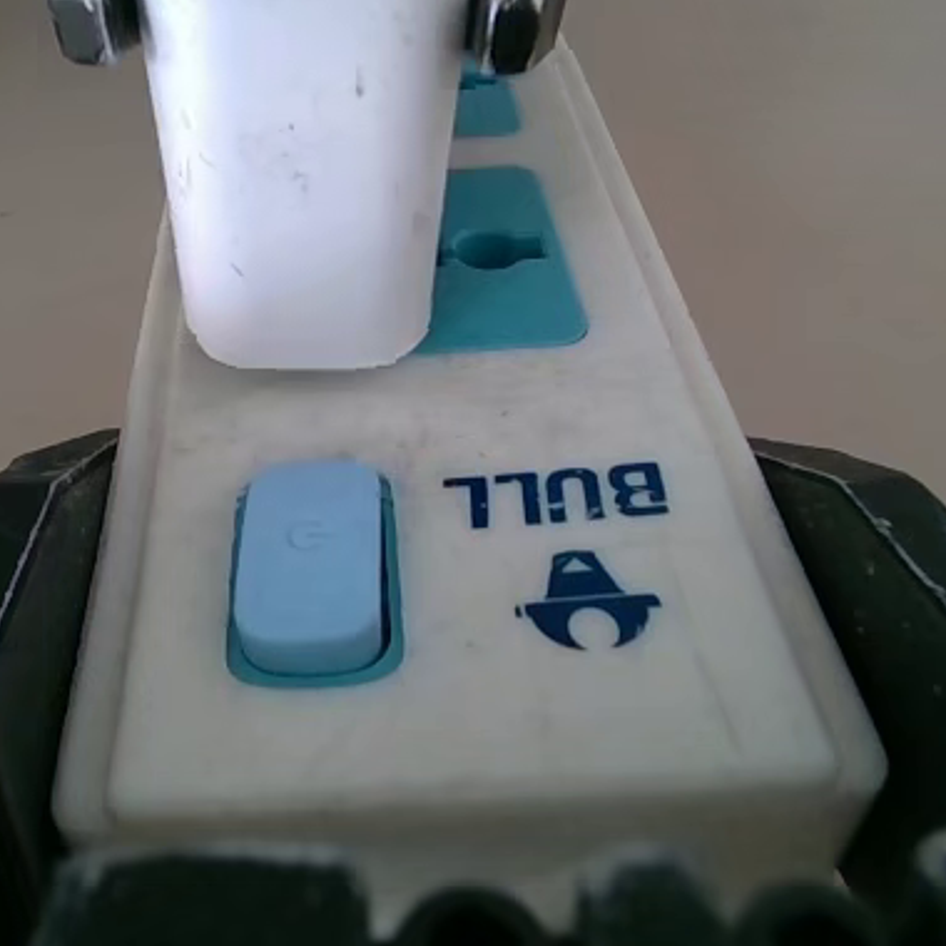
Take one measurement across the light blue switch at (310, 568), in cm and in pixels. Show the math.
Real size ~ 1.1 cm
Edges: (235, 568), (382, 568)
Apparent size = 382 - 235 = 147 px
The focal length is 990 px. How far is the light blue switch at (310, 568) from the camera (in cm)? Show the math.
Distance = focal length * real size / apparent size = 990 * 1.1 / 147 = 7.4 cm
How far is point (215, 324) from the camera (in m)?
0.093
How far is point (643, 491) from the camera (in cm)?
8.4
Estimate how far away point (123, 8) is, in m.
0.074
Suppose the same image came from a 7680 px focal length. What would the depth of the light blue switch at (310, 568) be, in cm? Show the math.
Distance = focal length * real size / apparent size = 7680 * 1.1 / 147 = 57.5 cm
